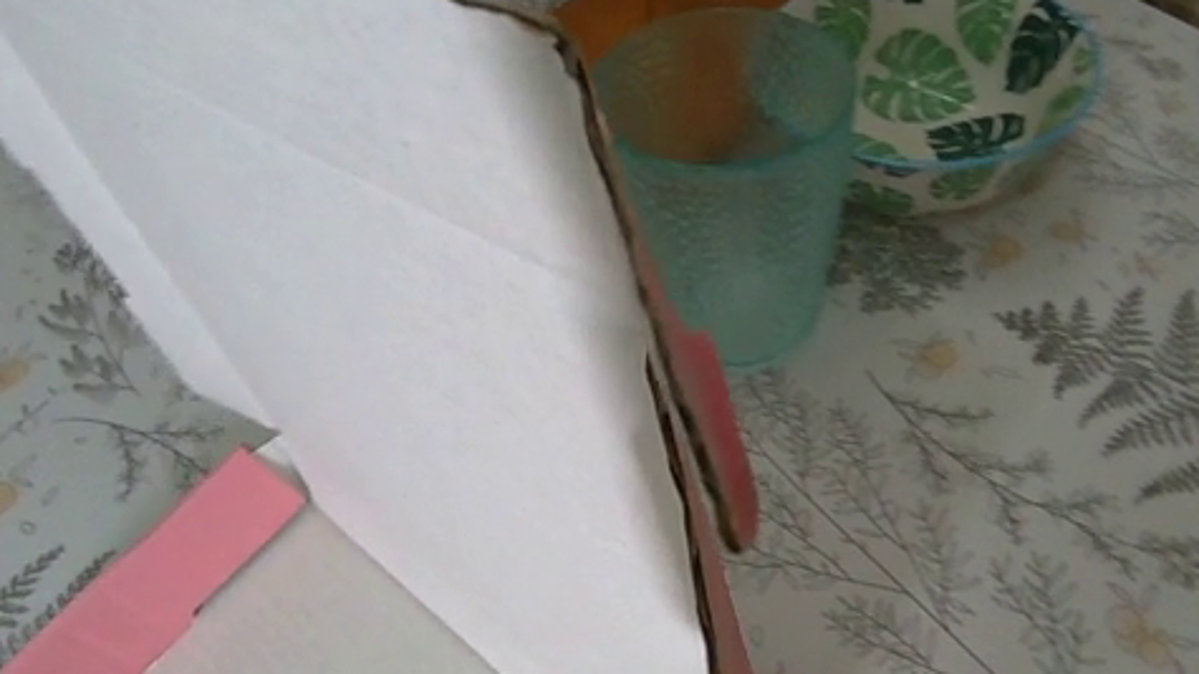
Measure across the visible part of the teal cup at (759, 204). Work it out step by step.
Physical span: about 10.9 cm
Edge pixels: (705, 11), (799, 344)
Span in the image = sqrt((799 - 705)^2 + (344 - 11)^2) = 346 px
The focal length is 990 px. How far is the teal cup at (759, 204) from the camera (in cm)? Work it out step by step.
Depth = focal length * physical span / span in the image = 990 * 10.9 / 346 = 31.2 cm
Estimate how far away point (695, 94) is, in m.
0.32
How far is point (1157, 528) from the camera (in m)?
0.29
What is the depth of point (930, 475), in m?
0.31
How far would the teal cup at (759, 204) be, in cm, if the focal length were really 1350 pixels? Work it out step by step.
Depth = focal length * physical span / span in the image = 1350 * 10.9 / 346 = 42.5 cm
